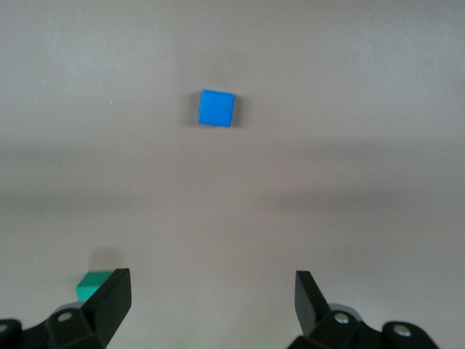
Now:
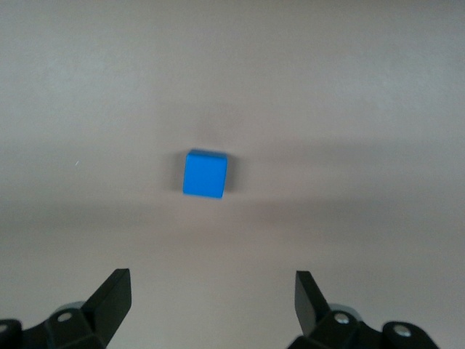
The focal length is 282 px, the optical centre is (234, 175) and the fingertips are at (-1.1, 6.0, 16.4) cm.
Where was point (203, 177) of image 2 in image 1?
[214, 108]
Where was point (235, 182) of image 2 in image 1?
[241, 117]
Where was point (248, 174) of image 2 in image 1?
[252, 112]
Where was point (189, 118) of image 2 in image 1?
[202, 63]
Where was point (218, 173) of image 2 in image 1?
[226, 105]
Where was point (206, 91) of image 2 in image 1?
[217, 41]
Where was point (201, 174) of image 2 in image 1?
[213, 105]
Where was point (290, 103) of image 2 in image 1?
[288, 53]
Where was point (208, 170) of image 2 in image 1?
[218, 103]
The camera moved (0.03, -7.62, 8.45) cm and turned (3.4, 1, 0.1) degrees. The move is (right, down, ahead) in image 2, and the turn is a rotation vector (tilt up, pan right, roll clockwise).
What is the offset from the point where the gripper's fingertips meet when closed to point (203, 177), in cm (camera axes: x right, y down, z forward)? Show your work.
Match in image 1: (214, 108)
Lens distortion: small
Without the rotation = (214, 108) rotated by (-3.4, -1, -0.1) degrees = (209, 125)
Disparity in y = 125 - 177 = -52 px
Pixels from centre = 125 - 175 = -50 px
Depth = (focal length * move down - pixels from centre * move ahead) / disparity = (282 * (-7.62) - (-50) * 8.45) / (-52) = (-2148.84 - (-422.5)) / (-52) = -1726.34 / (-52) = 33.2 cm
Right of the camera = (x - centre x) * depth / focal length = (203 - 234) * 33.2 / 282 = -3.6 cm
Down from the camera = (y - centre y) * depth / focal length = (177 - 175) * 33.2 / 282 = 0.2 cm
From the fingertips = (right, down, depth) - fingertips = (-3.6, 0.2, 33.2) - (-1.1, 6.0, 16.4) = (-2.5, -5.8, 16.8) cm
Between the fingers? no
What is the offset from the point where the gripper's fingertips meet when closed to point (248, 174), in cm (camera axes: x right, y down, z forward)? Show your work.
Match in image 1: (252, 112)
Lens distortion: small
Without the rotation = (252, 112) rotated by (-3.4, -1, -0.1) degrees = (247, 129)
Disparity in y = 129 - 174 = -45 px
Pixels from centre = 129 - 175 = -46 px
Depth = (focal length * move down - pixels from centre * move ahead) / disparity = (282 * (-7.62) - (-46) * 8.45) / (-45) = (-2148.84 - (-388.7)) / (-45) = -1760.14 / (-45) = 39.1 cm
Right of the camera = (x - centre x) * depth / focal length = (248 - 234) * 39.1 / 282 = 1.9 cm
Down from the camera = (y - centre y) * depth / focal length = (174 - 175) * 39.1 / 282 = -0.1 cm
From the fingertips = (right, down, depth) - fingertips = (1.9, -0.1, 39.1) - (-1.1, 6.0, 16.4) = (3.0, -6.1, 22.7) cm
Between the fingers? no
